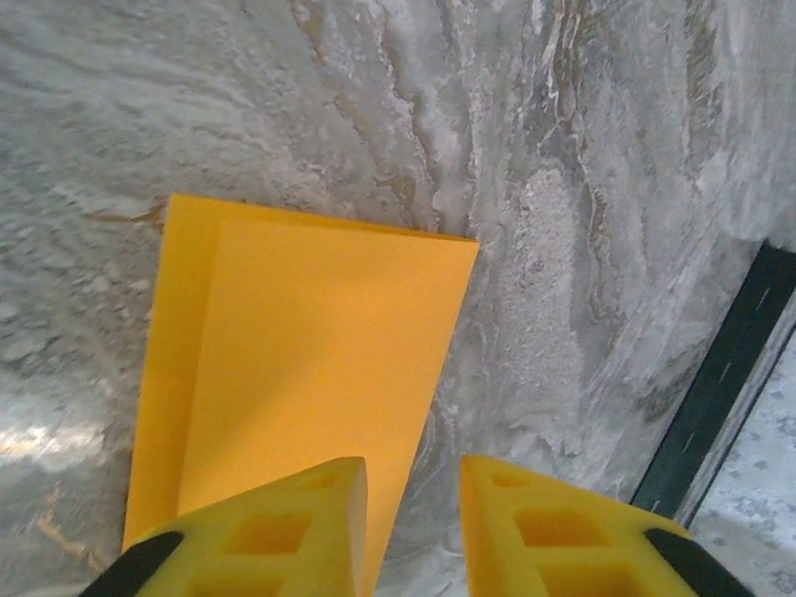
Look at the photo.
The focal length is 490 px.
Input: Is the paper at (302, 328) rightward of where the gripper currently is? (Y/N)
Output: N
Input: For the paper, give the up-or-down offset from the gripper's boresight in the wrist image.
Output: Target offset 1.7 centimeters up.
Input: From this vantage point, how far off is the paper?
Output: Close to 11.1 centimeters.
